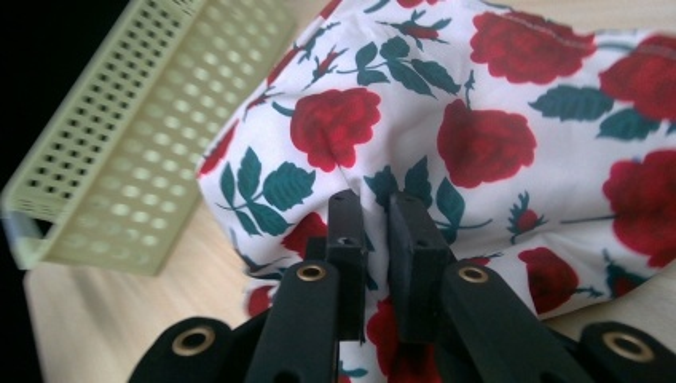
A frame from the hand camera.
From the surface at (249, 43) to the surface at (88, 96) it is 22.0 centimetres.
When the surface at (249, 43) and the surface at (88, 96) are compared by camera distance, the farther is the surface at (88, 96).
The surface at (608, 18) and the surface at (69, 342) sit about 47.4 centimetres from each other.
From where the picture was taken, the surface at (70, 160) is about 38.3 centimetres away.
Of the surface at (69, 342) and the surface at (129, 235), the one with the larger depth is the surface at (69, 342).
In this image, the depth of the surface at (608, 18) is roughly 16.5 centimetres.
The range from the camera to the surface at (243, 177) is 12.0 centimetres.
